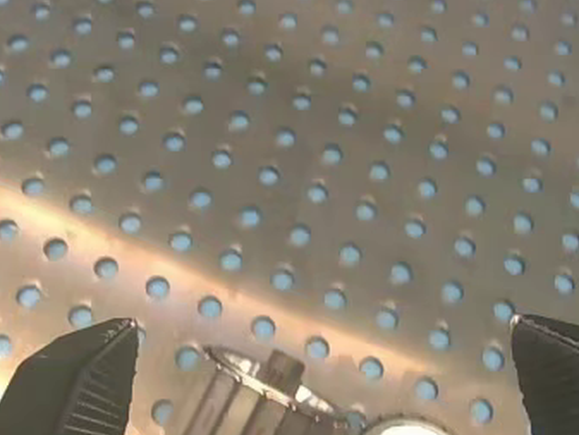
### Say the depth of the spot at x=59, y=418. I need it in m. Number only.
0.068

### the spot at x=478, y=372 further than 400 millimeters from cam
No.

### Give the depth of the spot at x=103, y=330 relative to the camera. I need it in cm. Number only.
9.2

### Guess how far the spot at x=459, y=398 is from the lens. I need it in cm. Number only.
21.9

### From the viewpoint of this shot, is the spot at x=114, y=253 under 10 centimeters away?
No.

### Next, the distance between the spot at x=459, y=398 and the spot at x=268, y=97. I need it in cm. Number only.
12.8

